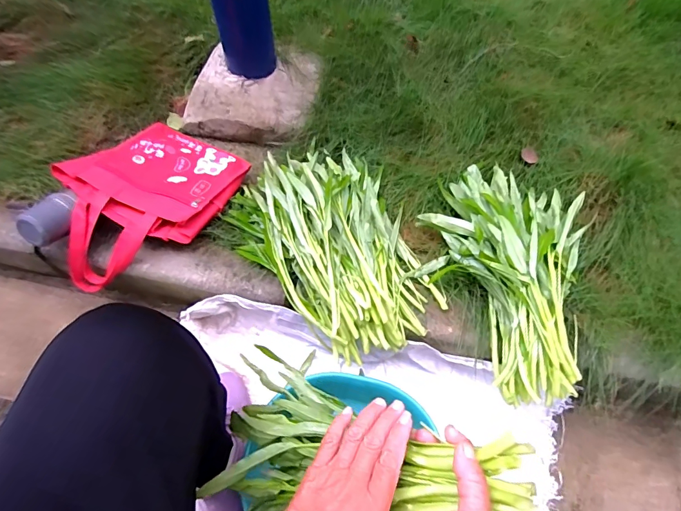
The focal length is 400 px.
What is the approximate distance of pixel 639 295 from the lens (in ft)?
2.530

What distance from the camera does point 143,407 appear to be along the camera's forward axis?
36.9 cm

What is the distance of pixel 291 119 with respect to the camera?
971mm

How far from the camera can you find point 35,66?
3.698ft

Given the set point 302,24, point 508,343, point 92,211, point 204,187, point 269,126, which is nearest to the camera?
point 508,343

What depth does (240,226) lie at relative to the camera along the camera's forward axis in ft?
2.610

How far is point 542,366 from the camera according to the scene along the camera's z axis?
2.084 ft

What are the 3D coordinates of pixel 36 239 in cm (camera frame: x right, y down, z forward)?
(-53.2, -2.8, 70.8)

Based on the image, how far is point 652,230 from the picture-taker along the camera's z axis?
84.9cm

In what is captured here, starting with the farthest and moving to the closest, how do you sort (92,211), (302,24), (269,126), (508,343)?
(302,24), (269,126), (92,211), (508,343)

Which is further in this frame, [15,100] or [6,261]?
[15,100]

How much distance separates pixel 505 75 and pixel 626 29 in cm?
44.6

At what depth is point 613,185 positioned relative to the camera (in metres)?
0.857

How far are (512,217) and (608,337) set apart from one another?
0.832ft

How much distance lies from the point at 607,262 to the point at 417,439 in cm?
66.6

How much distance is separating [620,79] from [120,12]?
1412 mm

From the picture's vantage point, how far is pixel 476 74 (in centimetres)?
106.7

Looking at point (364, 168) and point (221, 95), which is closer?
point (364, 168)

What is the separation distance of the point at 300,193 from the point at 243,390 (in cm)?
38.9

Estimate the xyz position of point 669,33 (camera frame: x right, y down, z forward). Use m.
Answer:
(0.941, -0.634, 1.157)

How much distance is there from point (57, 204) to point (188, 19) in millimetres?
720

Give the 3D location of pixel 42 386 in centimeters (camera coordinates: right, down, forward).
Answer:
(-26.2, 11.5, 35.5)

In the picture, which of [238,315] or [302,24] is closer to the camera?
[238,315]
